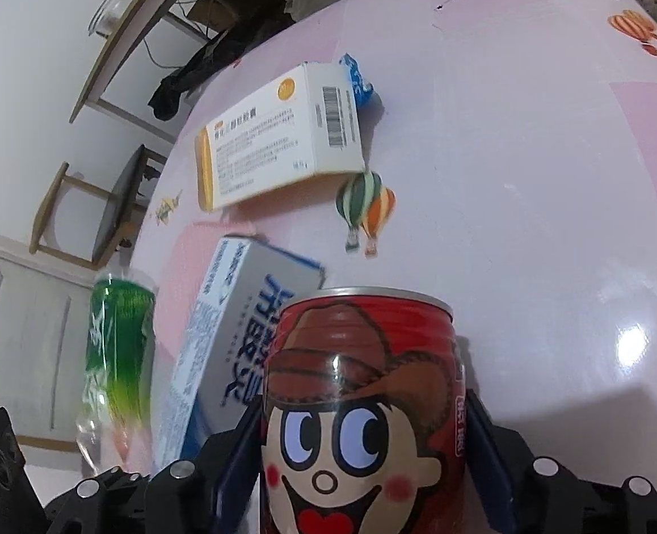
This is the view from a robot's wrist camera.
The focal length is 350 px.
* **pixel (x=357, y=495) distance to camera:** 6.8cm
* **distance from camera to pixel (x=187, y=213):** 35.4cm
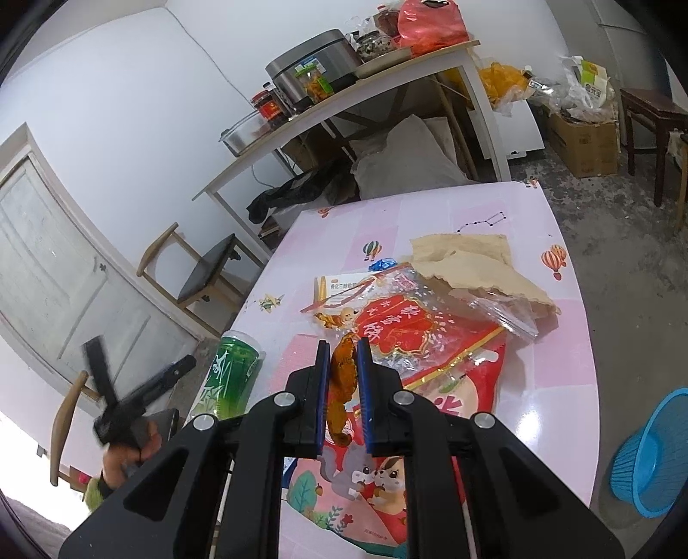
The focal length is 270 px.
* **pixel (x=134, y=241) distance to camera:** 117.0cm
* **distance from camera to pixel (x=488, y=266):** 20.1cm
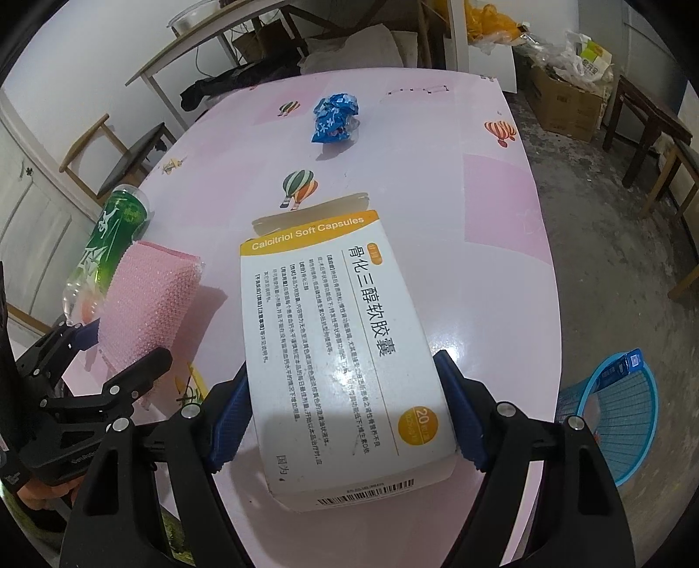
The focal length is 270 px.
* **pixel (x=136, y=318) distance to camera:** 13.6cm
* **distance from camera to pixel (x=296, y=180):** 23.3cm
